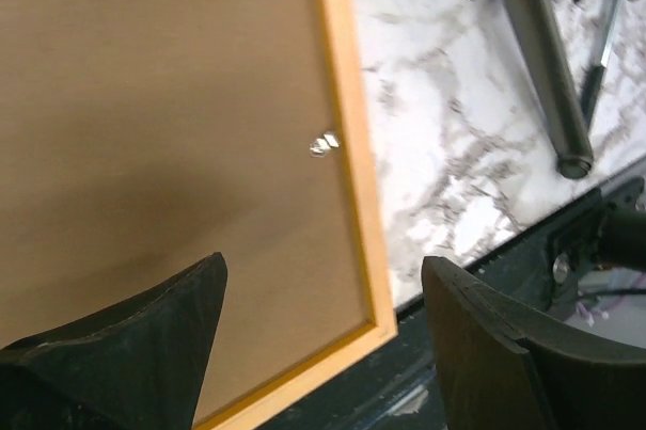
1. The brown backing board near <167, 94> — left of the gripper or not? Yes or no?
yes
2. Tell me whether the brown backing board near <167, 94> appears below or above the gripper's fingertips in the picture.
above
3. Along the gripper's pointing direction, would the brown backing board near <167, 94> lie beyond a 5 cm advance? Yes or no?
yes
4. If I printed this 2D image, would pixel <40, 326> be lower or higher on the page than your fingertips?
lower
